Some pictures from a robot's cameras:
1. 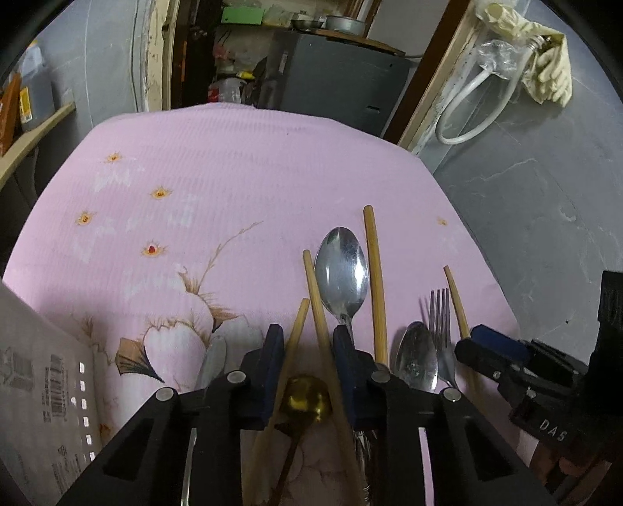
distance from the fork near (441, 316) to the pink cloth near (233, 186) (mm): 185
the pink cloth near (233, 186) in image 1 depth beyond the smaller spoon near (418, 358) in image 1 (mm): 47
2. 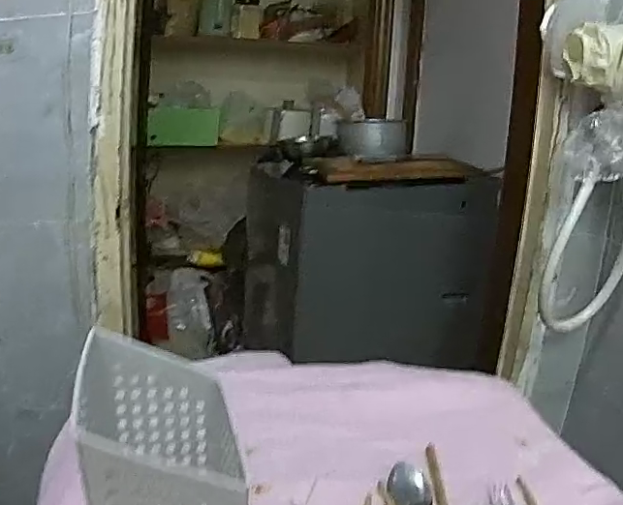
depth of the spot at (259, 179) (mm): 1588
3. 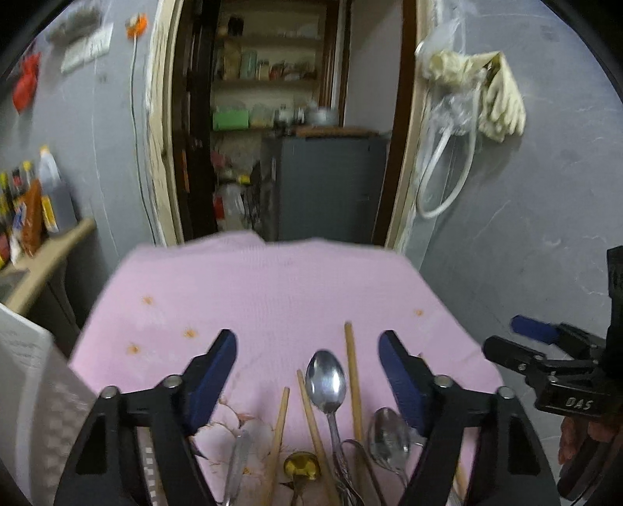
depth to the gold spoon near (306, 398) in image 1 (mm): 111
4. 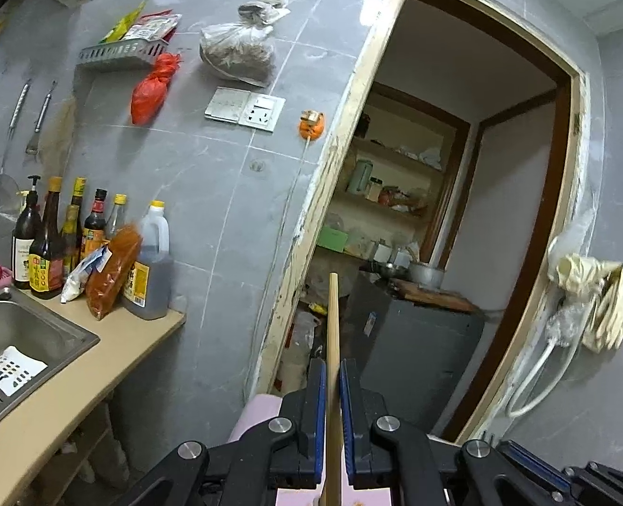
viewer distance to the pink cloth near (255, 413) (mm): 400
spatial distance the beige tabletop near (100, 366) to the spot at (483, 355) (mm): 1281
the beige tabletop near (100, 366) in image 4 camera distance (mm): 357
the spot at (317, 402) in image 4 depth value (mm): 82
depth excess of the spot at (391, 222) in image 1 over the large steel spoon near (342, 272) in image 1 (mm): 60
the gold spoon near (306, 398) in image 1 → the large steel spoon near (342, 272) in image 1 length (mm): 73
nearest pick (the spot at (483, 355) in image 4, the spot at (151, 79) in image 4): spot at (151, 79) in image 4
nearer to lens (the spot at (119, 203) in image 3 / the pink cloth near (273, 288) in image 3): pink cloth near (273, 288) in image 3
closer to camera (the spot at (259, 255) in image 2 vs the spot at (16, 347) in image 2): spot at (16, 347) in image 2
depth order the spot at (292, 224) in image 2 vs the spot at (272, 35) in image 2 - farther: spot at (272, 35) in image 2
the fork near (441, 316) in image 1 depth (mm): 159
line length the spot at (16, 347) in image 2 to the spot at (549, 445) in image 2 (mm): 747
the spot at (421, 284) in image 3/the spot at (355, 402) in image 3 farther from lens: spot at (421, 284) in image 3
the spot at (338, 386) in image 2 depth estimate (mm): 600
